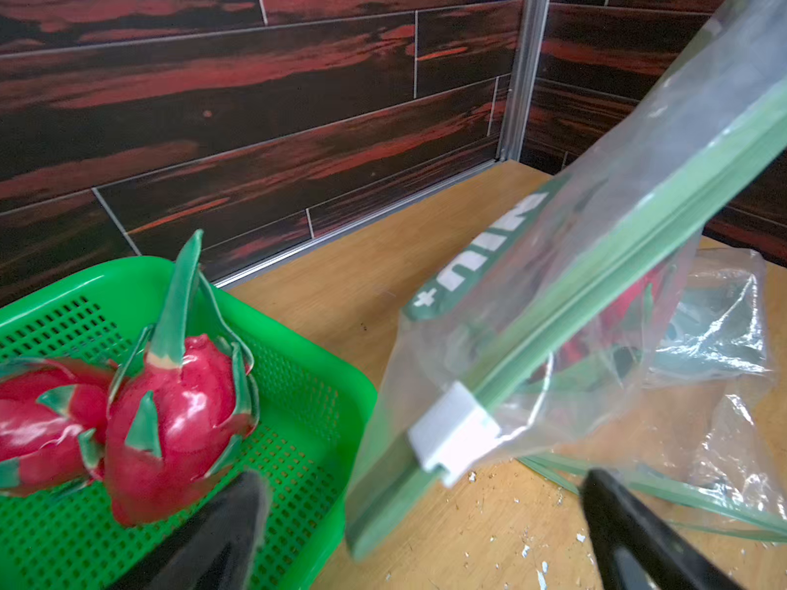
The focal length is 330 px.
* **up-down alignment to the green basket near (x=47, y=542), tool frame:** 18.2 centimetres down
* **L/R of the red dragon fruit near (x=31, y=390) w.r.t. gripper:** Left
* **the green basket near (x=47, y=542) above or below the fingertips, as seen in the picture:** Below
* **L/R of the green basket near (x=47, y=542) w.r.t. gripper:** Left
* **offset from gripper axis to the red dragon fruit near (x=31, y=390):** 26.9 centimetres left / 7.0 centimetres down
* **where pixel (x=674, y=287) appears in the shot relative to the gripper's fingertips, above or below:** Above
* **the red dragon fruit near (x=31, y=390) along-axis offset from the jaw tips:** 11.8 centimetres
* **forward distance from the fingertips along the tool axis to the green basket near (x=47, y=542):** 8.5 centimetres
